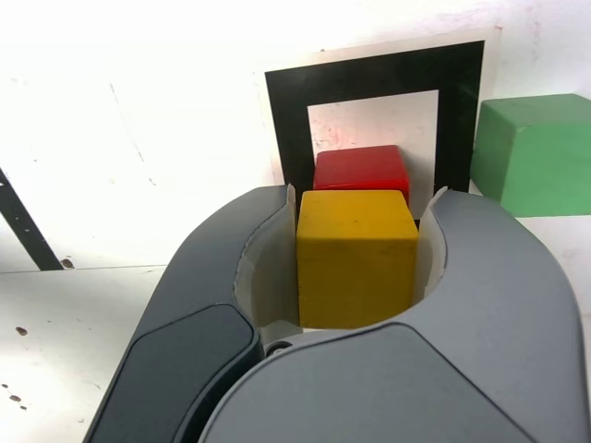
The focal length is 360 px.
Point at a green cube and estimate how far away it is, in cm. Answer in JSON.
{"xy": [532, 148], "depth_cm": 13.6}
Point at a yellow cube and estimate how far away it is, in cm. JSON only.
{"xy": [357, 235], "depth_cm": 11.6}
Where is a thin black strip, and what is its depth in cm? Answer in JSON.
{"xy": [13, 209], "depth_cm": 23.0}
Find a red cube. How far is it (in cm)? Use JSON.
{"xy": [362, 168], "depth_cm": 16.3}
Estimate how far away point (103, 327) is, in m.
0.284
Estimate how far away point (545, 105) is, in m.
0.151
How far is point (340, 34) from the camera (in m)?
0.158
